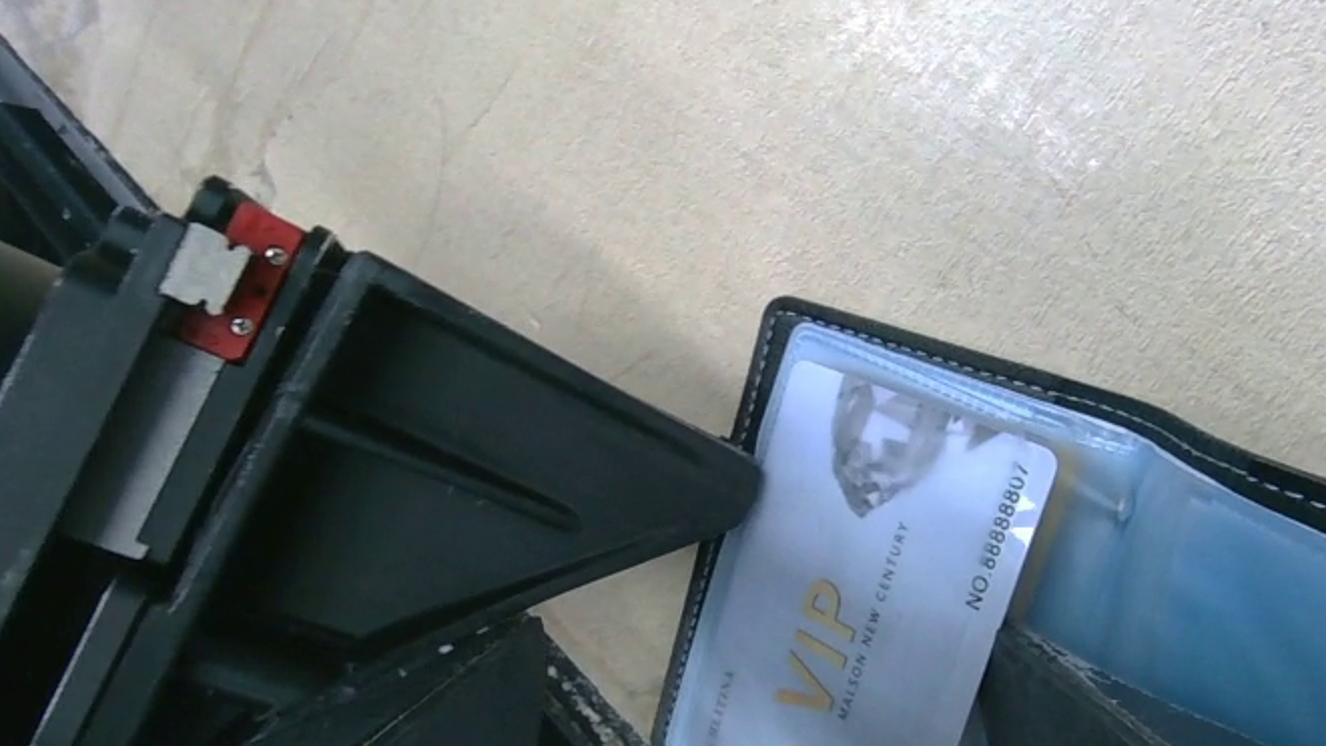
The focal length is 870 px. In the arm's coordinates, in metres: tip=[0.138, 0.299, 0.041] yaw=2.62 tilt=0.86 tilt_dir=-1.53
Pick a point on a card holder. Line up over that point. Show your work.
Card holder: pixel (1314, 660)
Where the gripper would land: (805, 622)
Error right in the picture ~ 0.082 m
Error up in the picture ~ 0.004 m
Picture right, in the arm's axes = (cos(yaw), sin(yaw)) = (cos(2.62), sin(2.62)) = (-0.867, 0.498)
Picture up, in the arm's axes = (-sin(yaw), cos(yaw)) = (-0.498, -0.867)
Move = error right * picture right + error up * picture up = 0.082 * (-0.867, 0.498) + 0.004 * (-0.498, -0.867) = (-0.073, 0.037) m
Target = tip + move = (0.138, 0.299) + (-0.073, 0.037) = (0.065, 0.336) m
Distance to move = sqrt((-0.073)**2 + 0.037**2) = 0.082 m
Already lined up (within 0.02 m)? 0.082 >= 0.02, so no
